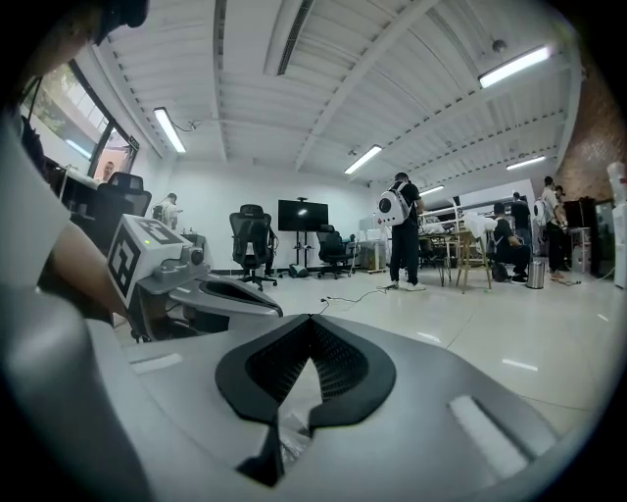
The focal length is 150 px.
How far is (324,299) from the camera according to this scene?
144.3 cm

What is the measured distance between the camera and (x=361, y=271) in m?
3.588

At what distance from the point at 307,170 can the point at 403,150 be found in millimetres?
2508

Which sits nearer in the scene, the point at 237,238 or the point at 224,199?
the point at 237,238

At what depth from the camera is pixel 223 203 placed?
2.983 metres

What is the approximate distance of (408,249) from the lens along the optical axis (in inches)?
63.61

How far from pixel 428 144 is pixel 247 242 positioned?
13.798 feet

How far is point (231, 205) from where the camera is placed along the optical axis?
9.998 ft

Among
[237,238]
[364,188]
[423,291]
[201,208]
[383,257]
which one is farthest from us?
[364,188]

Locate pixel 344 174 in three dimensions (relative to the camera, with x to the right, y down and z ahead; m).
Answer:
(0.891, -2.121, 4.066)

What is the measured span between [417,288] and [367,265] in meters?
2.087

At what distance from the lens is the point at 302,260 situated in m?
3.503

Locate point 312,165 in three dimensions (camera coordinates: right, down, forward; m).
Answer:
(-0.057, -2.139, 3.633)

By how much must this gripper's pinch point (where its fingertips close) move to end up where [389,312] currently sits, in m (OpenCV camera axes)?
(0.630, 0.498, 0.979)

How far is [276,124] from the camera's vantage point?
2276mm

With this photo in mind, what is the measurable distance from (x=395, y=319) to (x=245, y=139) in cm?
384.9

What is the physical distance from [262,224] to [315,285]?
3.945 ft

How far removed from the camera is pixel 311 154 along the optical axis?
3.211 metres

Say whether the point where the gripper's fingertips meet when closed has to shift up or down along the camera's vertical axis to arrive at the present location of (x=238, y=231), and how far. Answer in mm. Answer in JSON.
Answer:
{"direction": "up", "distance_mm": 248}

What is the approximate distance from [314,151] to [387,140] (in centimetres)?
165.7

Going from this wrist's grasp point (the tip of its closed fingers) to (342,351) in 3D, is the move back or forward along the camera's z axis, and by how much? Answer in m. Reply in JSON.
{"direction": "back", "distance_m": 0.026}

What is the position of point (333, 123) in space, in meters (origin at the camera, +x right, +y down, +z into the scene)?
(0.365, -2.311, 2.296)

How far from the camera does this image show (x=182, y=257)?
0.135 meters

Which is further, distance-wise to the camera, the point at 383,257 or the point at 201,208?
the point at 383,257

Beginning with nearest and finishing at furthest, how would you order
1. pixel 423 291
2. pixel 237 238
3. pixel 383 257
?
1. pixel 423 291
2. pixel 237 238
3. pixel 383 257

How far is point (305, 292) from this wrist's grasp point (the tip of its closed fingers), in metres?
1.818
